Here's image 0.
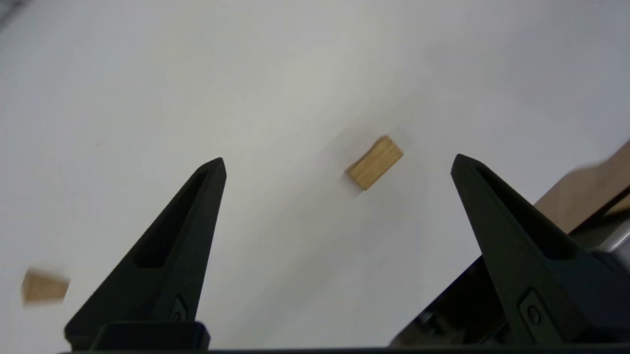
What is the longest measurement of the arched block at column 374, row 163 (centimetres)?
6.2 centimetres
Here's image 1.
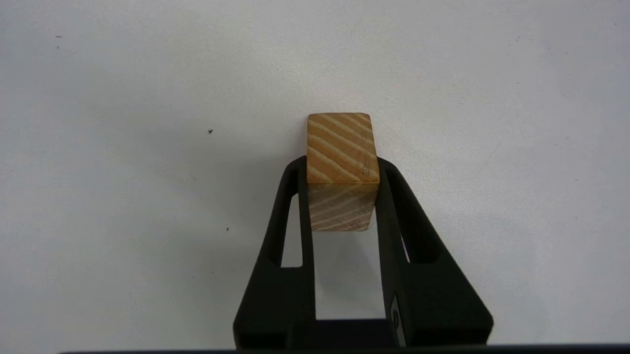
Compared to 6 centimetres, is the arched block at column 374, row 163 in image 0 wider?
No
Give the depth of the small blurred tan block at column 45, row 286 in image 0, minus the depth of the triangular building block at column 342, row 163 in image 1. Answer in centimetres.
24.6 centimetres
